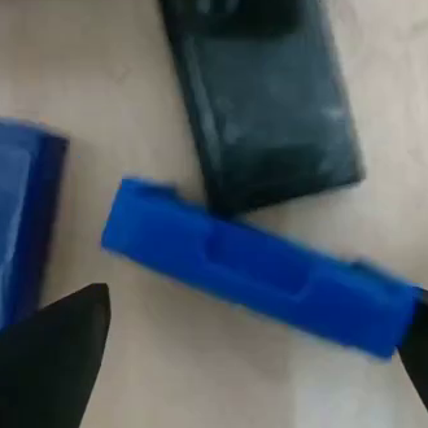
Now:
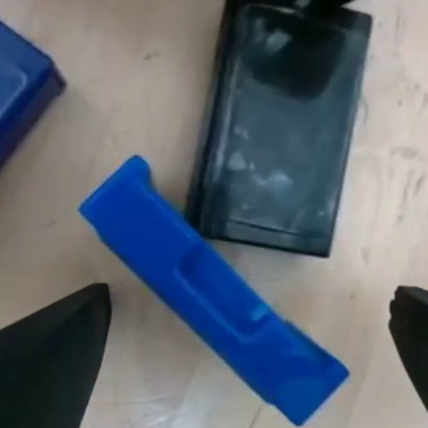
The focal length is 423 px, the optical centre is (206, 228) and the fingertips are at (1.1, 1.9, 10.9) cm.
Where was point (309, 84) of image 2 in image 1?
[277, 18]
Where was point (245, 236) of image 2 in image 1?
[272, 196]
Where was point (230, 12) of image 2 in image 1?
[162, 0]
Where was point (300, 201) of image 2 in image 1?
[309, 140]
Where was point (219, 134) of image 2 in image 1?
[202, 116]
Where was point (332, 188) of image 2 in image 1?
[337, 115]
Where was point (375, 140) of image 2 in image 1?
[372, 34]
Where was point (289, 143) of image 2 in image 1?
[275, 88]
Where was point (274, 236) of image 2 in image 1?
[299, 184]
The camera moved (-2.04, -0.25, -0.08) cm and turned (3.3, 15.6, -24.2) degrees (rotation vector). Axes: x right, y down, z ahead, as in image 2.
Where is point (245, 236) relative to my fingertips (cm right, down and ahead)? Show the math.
Same point in image 1: (272, 196)
Lens distortion: small
Without the rotation = (272, 196) rotated by (-3.3, -15.6, 24.2) degrees = (162, 226)
Disparity in x = 162 - 245 = -83 px
Pixels from centre = 162 - 206 = -44 px
Depth = (focal length × move right - pixels from centre × move ahead) / disparity = (423 × (-2.04) - (-44) × (-0.08)) / (-83) = (-862.92 - 3.52) / (-83) = -866.44 / (-83) = 10.4 cm
Right of the camera = (x - centre x) × depth / focal length = (245 - 206) × 10.4 / 423 = 1.0 cm
Down from the camera = (y - centre y) × depth / focal length = (236 - 228) × 10.4 / 423 = 0.2 cm
Offset = (right, down, depth) - fingertips = (1.0, 0.2, 10.4) - (1.1, 1.9, 10.9) = (-0.1, -1.7, -0.5) cm
Is that point where the fingertips would close? maybe
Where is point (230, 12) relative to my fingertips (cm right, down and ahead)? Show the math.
Same point in image 1: (162, 0)
Lens distortion: small
Without the rotation = (162, 0) rotated by (-3.3, -15.6, 24.2) degrees = (142, 1)
Disparity in x = 142 - 230 = -88 px
Pixels from centre = 142 - 206 = -64 px
Depth = (focal length × move right - pixels from centre × move ahead) / disparity = (423 × (-2.04) - (-64) × (-0.08)) / (-88) = (-862.92 - 5.12) / (-88) = -868.04 / (-88) = 9.9 cm
Right of the camera = (x - centre x) × depth / focal length = (230 - 206) × 9.9 / 423 = 0.6 cm
Down from the camera = (y - centre y) × depth / focal length = (12 - 228) × 9.9 / 423 = -5.1 cm
Offset = (right, down, depth) - fingertips = (0.6, -5.1, 9.9) - (1.1, 1.9, 10.9) = (-0.5, -7.0, -1.0) cm
Is that point where the fingertips would close? no
